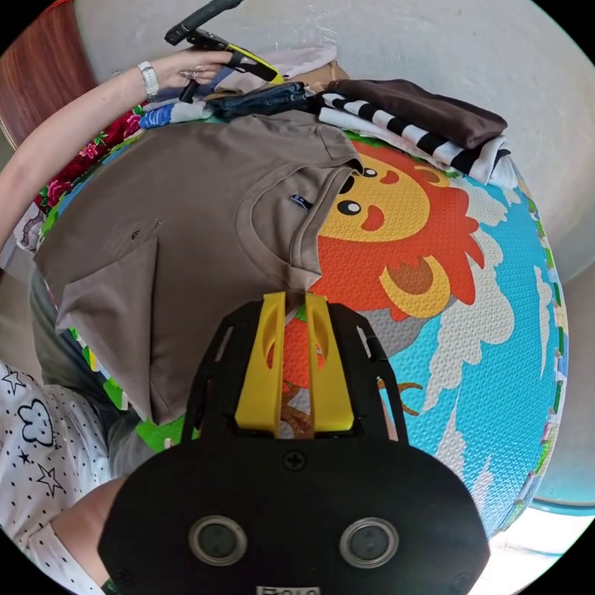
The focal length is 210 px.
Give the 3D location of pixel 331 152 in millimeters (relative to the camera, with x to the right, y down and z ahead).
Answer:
(68, -284, 360)

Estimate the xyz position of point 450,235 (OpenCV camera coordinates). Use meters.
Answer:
(0.227, -0.092, 0.263)

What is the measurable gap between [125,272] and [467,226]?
550 mm

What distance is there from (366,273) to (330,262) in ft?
0.149

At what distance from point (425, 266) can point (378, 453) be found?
25.7cm

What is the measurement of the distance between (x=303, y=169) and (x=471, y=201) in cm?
32.2

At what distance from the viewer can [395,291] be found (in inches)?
9.12

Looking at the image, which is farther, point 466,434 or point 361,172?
point 361,172

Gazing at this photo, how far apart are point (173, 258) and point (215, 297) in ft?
0.348

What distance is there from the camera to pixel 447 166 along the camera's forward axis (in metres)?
0.339

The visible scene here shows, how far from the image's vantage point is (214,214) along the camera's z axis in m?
0.311

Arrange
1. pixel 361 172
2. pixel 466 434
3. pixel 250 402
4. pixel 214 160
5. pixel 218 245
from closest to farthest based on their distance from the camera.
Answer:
pixel 250 402, pixel 466 434, pixel 218 245, pixel 361 172, pixel 214 160

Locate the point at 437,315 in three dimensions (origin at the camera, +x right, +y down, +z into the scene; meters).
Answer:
(0.162, 0.020, 0.215)

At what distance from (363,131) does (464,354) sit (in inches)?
19.20

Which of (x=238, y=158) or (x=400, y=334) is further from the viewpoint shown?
(x=238, y=158)

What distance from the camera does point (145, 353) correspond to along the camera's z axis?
0.702 ft

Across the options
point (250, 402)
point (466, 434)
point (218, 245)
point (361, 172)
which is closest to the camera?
point (250, 402)

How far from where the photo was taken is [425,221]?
0.905ft

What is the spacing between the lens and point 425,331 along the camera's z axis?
0.684 feet

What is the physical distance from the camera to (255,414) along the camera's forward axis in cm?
6.1

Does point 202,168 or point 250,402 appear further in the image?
point 202,168

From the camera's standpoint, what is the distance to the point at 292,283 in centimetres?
23.7

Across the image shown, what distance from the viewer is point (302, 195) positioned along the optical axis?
308mm
